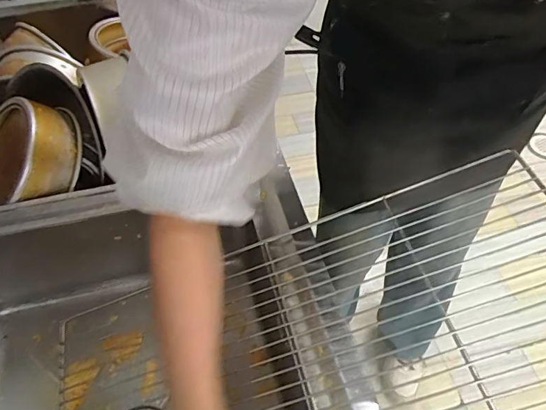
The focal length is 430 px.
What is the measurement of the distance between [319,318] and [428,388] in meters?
0.122

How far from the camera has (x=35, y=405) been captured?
22.92 inches

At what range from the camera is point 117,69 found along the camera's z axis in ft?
2.089

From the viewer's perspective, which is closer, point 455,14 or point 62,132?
point 455,14

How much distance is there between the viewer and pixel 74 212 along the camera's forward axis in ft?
1.779

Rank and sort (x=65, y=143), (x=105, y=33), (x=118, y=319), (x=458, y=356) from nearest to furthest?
(x=458, y=356) → (x=65, y=143) → (x=118, y=319) → (x=105, y=33)

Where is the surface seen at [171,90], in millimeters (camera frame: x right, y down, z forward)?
(-68, -76, 280)

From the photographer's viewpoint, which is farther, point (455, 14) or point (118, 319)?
point (118, 319)

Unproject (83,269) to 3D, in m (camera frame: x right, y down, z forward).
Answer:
(-0.291, 0.099, 0.640)

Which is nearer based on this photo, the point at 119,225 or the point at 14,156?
the point at 119,225

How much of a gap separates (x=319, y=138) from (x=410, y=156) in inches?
5.98

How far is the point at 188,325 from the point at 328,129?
39.3cm

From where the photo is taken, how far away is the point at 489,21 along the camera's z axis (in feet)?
1.420

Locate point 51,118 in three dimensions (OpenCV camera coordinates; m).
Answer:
(-0.315, -0.122, 0.591)

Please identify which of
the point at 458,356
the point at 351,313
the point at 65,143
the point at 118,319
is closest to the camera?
the point at 458,356

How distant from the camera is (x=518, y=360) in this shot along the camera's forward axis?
1.294 feet

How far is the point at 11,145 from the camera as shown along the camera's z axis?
67.1 cm

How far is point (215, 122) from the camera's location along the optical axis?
1.006ft

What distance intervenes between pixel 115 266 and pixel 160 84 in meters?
0.450

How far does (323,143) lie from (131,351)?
0.438 m

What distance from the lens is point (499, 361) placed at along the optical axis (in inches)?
15.65

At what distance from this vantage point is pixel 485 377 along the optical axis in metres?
0.394

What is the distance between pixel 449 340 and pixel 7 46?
33.92 inches
